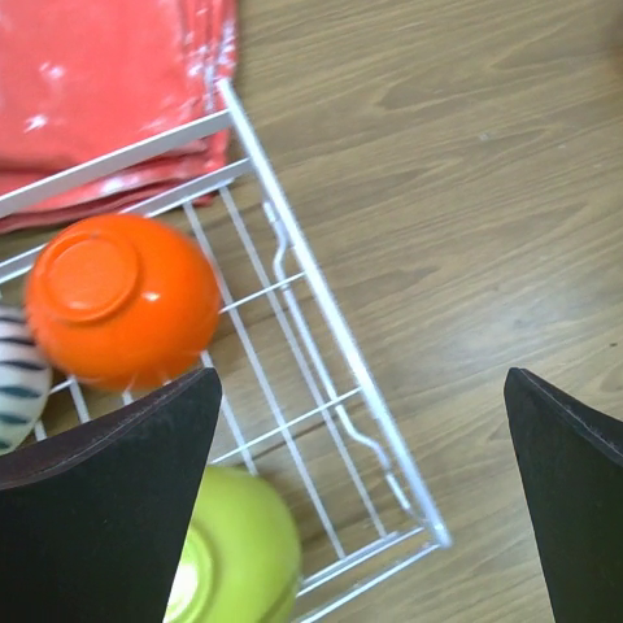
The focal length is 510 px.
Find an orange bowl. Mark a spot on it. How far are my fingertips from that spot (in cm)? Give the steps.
Where the fingertips would meet: pixel (360, 381), depth ~ 14.9 cm
Orange bowl: pixel (123, 297), depth ~ 26.5 cm
Forward = object depth - fingertip depth = 26.5 - 14.9 = 11.6 cm
Right of the fingertips ~ -12.9 cm
Down from the fingertips ~ -2.9 cm
Total distance = sqrt(forward**2 + right**2 + down**2) = sqrt(11.6**2 + (-12.9)**2 + (-2.9)**2) = 17.6 cm
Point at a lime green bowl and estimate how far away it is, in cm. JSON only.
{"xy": [239, 570], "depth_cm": 23.7}
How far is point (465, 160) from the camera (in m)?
0.413
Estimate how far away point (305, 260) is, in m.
0.272
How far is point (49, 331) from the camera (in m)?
0.269
